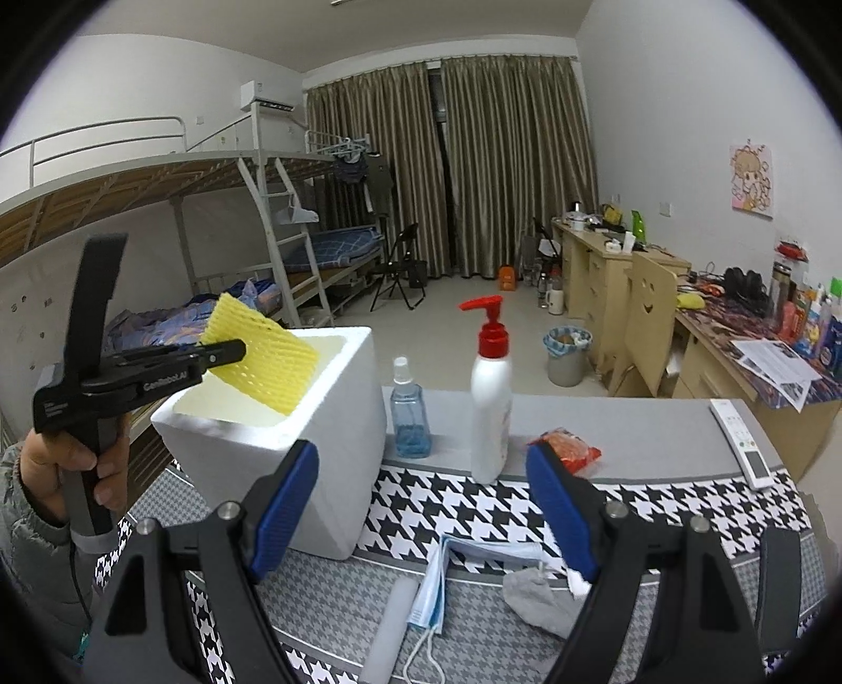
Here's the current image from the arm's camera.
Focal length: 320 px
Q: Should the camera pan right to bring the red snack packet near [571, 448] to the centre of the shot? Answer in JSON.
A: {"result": "yes"}
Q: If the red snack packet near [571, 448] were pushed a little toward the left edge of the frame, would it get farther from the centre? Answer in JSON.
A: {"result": "no"}
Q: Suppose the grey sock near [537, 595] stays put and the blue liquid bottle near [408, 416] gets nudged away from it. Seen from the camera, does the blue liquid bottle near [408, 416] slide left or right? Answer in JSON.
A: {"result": "left"}
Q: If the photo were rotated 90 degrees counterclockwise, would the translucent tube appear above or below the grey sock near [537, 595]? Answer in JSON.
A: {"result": "below"}
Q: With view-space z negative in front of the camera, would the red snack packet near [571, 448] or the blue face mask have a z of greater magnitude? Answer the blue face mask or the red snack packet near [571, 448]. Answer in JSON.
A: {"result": "the red snack packet"}
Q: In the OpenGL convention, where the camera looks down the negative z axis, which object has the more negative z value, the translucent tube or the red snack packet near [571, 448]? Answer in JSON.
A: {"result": "the red snack packet"}
